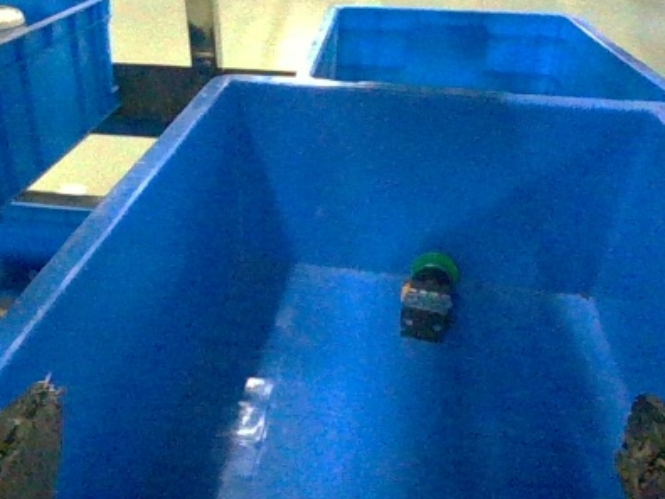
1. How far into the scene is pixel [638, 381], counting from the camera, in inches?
Roughly 19.0 in.
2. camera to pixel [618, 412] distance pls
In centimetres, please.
Roughly 48.6 cm.
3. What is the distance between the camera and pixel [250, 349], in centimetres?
Roughly 51.8 cm.
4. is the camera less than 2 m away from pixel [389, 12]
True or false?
True.
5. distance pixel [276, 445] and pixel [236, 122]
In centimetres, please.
Roughly 26.0 cm.
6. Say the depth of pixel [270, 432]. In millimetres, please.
Roughly 448 mm.
